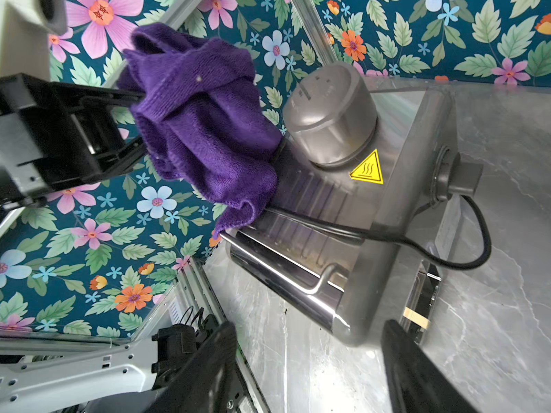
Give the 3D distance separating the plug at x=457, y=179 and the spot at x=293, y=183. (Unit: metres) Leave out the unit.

0.139

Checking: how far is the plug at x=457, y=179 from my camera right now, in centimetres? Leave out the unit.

17.1

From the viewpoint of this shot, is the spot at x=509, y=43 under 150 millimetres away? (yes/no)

no

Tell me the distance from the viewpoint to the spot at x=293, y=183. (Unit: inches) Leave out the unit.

8.9

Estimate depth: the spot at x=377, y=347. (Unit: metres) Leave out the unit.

0.170

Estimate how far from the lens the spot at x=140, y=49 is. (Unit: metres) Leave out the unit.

0.202

